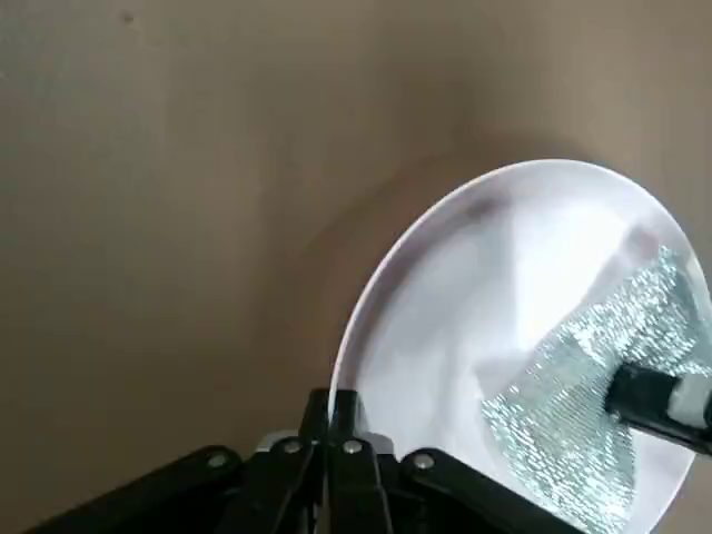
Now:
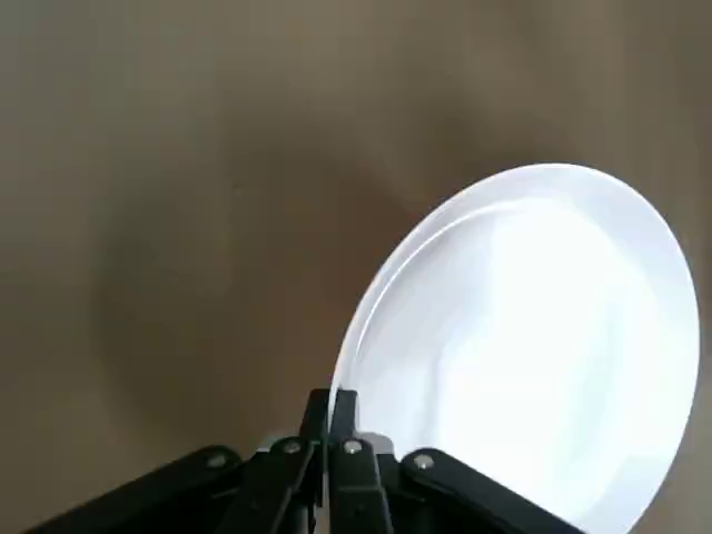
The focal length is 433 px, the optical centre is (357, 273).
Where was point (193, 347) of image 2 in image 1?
[82, 263]
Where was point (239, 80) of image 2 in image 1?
out of view
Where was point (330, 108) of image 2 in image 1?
out of view
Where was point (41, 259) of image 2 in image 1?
out of view
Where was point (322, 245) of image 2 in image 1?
[276, 104]
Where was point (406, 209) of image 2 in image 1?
[409, 50]
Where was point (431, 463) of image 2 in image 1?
on the gripper
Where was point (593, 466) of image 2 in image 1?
out of view
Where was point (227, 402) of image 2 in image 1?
[146, 345]
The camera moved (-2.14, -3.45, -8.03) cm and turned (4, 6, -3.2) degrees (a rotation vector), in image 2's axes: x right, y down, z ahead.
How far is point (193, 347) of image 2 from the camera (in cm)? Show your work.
In image 1: (82, 263)
Lens distortion: small
Corrected for the turn = (82, 263) rotated by (-4, -6, 3.2) degrees = (14, 276)
Disparity in x = 14 − 193 = -179 px
Pixels from centre = 14 − 357 = -343 px
Depth = (focal length × move right − pixels from centre × move ahead) / disparity = (433 × (-2.14) − (-343) × (-8.03)) / (-179) = (-926.62 − 2754.29) / (-179) = -3680.91 / (-179) = 20.6 cm
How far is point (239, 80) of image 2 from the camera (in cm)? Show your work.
In image 1: out of view, so can't triangulate
Estimated depth ≈ 20.7 cm
